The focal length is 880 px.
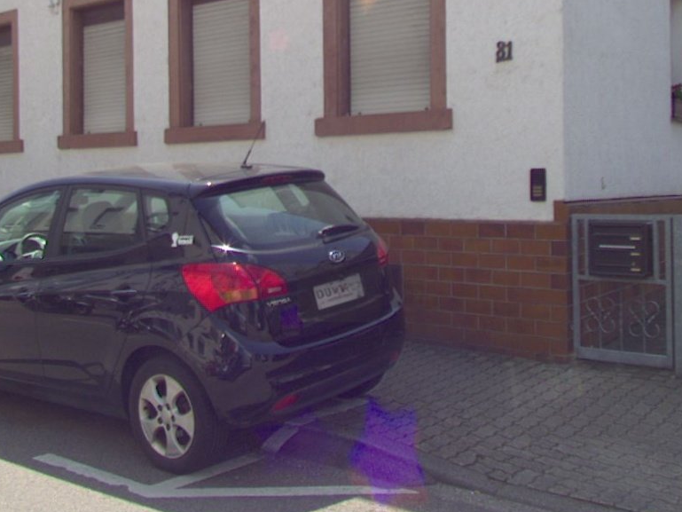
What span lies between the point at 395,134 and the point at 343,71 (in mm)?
856

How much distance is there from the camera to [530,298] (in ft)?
23.2

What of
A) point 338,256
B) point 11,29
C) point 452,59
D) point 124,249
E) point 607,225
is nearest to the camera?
point 338,256

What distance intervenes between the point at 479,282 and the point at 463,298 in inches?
7.8

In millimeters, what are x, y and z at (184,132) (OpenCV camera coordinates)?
(-1674, -1274, 9276)

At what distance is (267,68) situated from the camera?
860 centimetres

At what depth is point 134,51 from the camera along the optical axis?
31.9 ft

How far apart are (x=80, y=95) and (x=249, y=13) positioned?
2985mm

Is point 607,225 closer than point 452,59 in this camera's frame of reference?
Yes

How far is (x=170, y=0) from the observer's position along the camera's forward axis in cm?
934

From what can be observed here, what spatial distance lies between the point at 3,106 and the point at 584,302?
27.2ft

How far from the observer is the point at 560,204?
22.7 feet

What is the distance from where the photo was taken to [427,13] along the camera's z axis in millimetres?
7703

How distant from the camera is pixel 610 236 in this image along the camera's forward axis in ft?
22.0

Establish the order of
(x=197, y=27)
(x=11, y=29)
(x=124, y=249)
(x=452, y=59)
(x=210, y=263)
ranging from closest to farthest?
(x=210, y=263) < (x=124, y=249) < (x=452, y=59) < (x=197, y=27) < (x=11, y=29)

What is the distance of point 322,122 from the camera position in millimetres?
8162

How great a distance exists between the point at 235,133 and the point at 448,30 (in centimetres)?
256

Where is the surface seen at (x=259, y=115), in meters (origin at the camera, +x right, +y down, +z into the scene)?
(-0.82, -1.36, 8.73)

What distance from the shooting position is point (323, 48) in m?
8.19

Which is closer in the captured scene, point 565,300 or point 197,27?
point 565,300

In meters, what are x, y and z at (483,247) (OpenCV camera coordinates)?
(1.14, -0.08, 7.27)

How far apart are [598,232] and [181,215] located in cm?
325

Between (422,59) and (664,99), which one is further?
(664,99)
